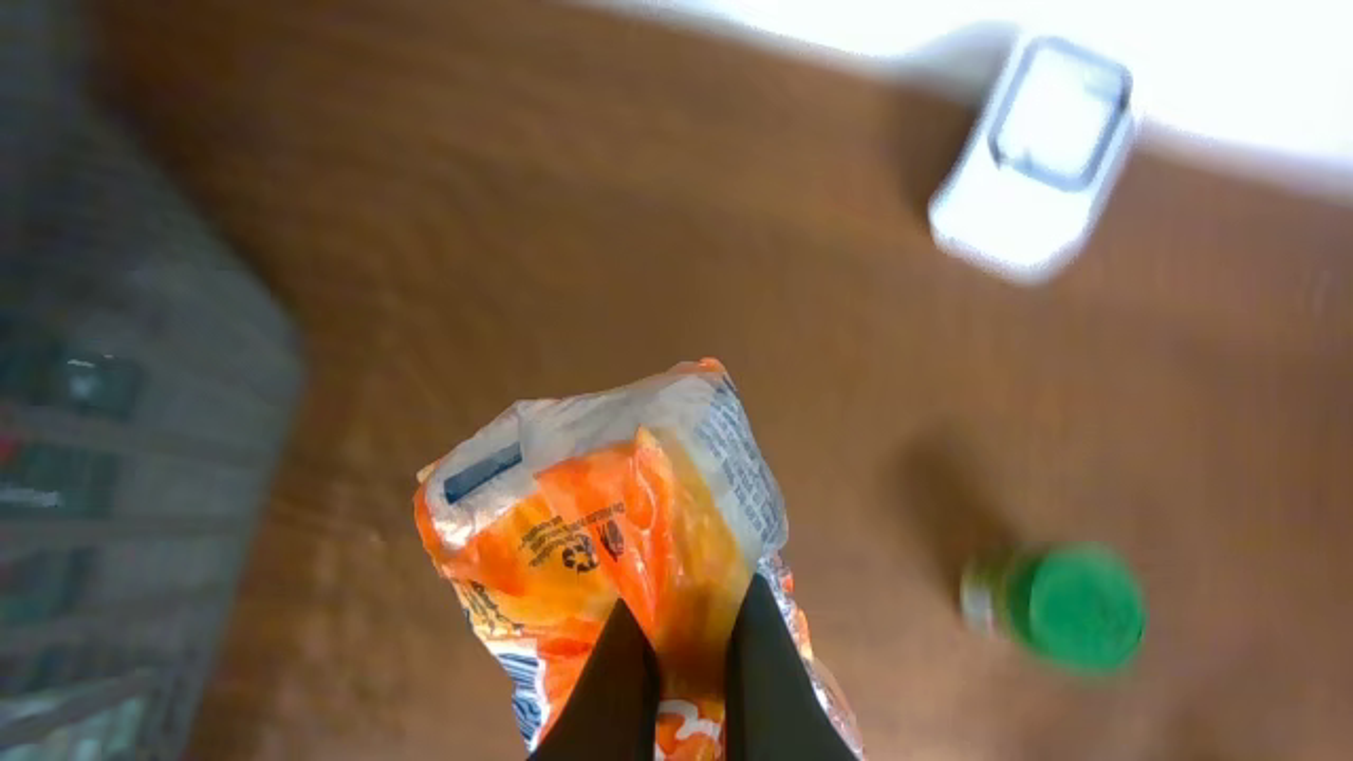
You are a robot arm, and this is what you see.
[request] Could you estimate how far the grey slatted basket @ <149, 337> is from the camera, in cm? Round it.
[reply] That's 41 cm.
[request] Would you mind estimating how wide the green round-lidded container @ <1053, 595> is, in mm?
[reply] About 59 mm, judging by the image.
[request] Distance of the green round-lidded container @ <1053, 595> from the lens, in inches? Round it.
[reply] The camera is 15 in from the green round-lidded container @ <1053, 595>.
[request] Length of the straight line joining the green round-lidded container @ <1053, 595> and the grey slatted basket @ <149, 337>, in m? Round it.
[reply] It's about 0.54 m.
